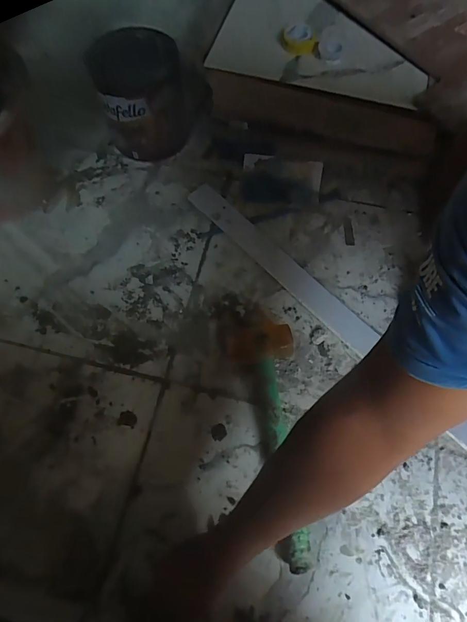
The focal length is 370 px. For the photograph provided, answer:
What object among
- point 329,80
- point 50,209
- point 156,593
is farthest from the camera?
point 50,209

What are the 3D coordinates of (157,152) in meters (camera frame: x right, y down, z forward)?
(-0.150, -0.316, 0.733)

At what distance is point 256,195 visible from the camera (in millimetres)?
708

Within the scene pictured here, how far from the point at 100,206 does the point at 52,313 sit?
226 millimetres

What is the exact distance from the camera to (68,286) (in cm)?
62.4

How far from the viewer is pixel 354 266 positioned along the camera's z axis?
62.7 centimetres

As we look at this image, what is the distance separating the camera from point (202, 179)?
2.291 ft

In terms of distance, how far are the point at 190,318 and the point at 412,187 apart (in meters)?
0.442

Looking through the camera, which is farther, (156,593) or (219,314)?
(219,314)

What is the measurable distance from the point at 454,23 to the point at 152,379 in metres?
0.789

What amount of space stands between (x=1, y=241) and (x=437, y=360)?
72.0 centimetres

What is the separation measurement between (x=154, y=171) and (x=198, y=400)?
465mm

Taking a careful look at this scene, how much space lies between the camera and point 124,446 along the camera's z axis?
52.3 cm

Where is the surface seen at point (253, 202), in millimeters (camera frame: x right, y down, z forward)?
(38, -206, 696)

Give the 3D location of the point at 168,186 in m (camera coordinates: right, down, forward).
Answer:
(-0.124, -0.240, 0.707)

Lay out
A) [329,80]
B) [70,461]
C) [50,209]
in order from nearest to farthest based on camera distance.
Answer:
[70,461] < [329,80] < [50,209]

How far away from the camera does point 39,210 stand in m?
0.691

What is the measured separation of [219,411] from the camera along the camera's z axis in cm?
54.4

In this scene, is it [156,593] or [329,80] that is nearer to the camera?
[156,593]

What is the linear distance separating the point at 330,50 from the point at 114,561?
0.832 meters

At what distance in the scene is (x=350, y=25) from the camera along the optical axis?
642 millimetres

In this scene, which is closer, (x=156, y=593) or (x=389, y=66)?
(x=156, y=593)

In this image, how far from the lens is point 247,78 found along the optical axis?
0.593 metres
